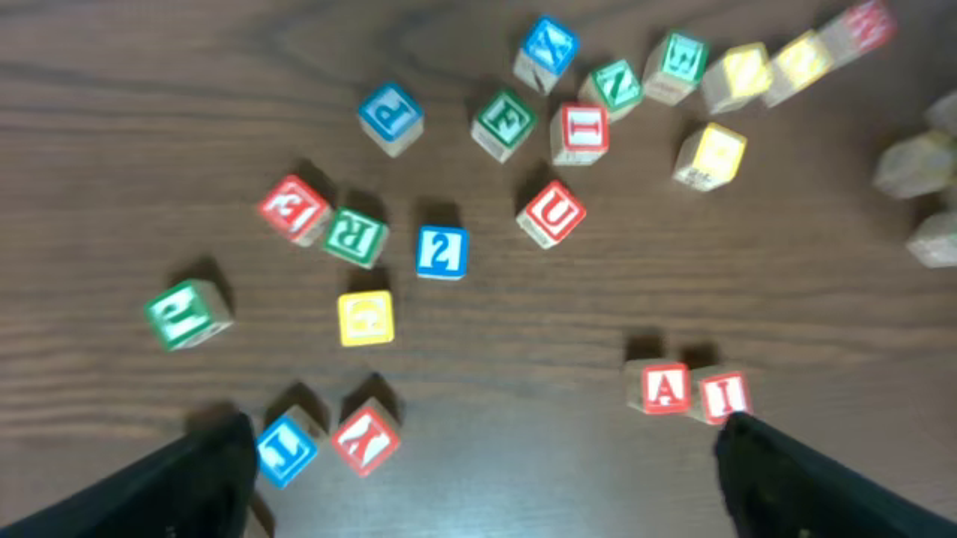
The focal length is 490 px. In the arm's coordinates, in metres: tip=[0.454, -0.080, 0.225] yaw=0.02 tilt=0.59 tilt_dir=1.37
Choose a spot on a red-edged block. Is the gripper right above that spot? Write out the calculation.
Red-edged block: pixel (293, 208)
Spot straight below the gripper: (429, 359)
Error right in the image ≈ -0.083 m
Error up in the image ≈ 0.090 m
Image right, in the arm's axes = (cos(yaw), sin(yaw)) = (cos(0.02), sin(0.02)) = (1.000, 0.020)
Image up, in the arm's axes = (-sin(yaw), cos(yaw)) = (-0.020, 1.000)
Move = error right · image right + error up · image up = -0.083 · (1.000, 0.020) + 0.090 · (-0.020, 1.000) = (-0.085, 0.088) m
New position = tip + move = (0.454, -0.080) + (-0.085, 0.088) = (0.369, 0.008) m
Length of the move = √((-0.085)² + 0.088²) = 0.122 m
Lined up (within 0.02 m)? 0.122 ≥ 0.02, so no
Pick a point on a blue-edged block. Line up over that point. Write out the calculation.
Blue-edged block: pixel (443, 241)
Spot straight below the gripper: (429, 359)
Error right in the image ≈ 0.005 m
Error up in the image ≈ 0.073 m
Image right, in the arm's axes = (cos(yaw), sin(yaw)) = (cos(0.02), sin(0.02)) = (1.000, 0.020)
Image up, in the arm's axes = (-sin(yaw), cos(yaw)) = (-0.020, 1.000)
Move = error right · image right + error up · image up = 0.005 · (1.000, 0.020) + 0.073 · (-0.020, 1.000) = (0.004, 0.073) m
New position = tip + move = (0.454, -0.080) + (0.004, 0.073) = (0.458, -0.007) m
Length of the move = √(0.004² + 0.073²) = 0.073 m
Lined up already (within 0.02 m)? 0.073 ≥ 0.02, so no
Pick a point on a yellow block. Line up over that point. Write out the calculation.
Yellow block: pixel (367, 328)
Spot straight below the gripper: (429, 359)
Error right in the image ≈ -0.039 m
Error up in the image ≈ 0.020 m
Image right, in the arm's axes = (cos(yaw), sin(yaw)) = (cos(0.02), sin(0.02)) = (1.000, 0.020)
Image up, in the arm's axes = (-sin(yaw), cos(yaw)) = (-0.020, 1.000)
Move = error right · image right + error up · image up = -0.039 · (1.000, 0.020) + 0.020 · (-0.020, 1.000) = (-0.039, 0.019) m
New position = tip + move = (0.454, -0.080) + (-0.039, 0.019) = (0.415, -0.061) m
Length of the move = √((-0.039)² + 0.019²) = 0.043 m
Lined up already (within 0.02 m)? 0.043 ≥ 0.02, so no
